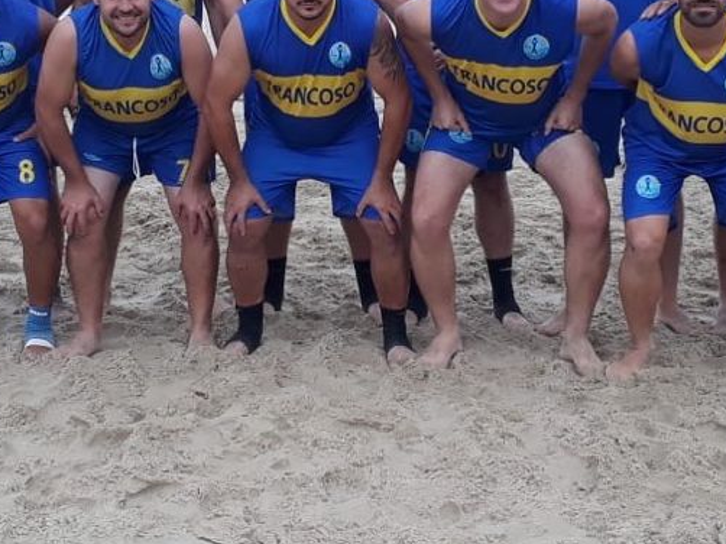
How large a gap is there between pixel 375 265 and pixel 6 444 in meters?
1.31

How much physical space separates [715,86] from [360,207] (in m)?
1.19

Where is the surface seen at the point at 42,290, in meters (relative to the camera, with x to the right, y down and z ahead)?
(-1.09, 0.06, 4.21)

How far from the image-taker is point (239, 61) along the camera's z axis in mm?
3900

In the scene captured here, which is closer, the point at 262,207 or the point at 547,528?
the point at 547,528

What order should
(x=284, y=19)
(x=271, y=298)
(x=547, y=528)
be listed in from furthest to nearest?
(x=271, y=298) > (x=284, y=19) > (x=547, y=528)

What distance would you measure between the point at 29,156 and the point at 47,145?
98mm

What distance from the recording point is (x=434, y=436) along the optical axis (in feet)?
11.5

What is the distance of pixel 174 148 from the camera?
4215mm

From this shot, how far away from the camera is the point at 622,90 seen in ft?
13.7

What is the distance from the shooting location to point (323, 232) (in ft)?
18.3

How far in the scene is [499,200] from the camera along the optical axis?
14.5 feet

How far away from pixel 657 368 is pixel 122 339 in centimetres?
181

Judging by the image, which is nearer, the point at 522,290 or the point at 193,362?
the point at 193,362

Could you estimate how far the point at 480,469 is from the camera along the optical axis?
10.8ft

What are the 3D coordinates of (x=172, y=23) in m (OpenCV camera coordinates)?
(-0.63, -0.81, 4.00)

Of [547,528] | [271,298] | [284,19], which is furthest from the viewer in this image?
[271,298]

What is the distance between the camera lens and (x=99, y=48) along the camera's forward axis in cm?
397

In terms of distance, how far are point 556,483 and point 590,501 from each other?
0.40 ft

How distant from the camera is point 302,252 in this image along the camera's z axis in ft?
17.4

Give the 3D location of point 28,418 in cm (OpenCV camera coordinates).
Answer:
(-98, 43, 365)

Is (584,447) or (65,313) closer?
(584,447)

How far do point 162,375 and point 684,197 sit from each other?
118 inches
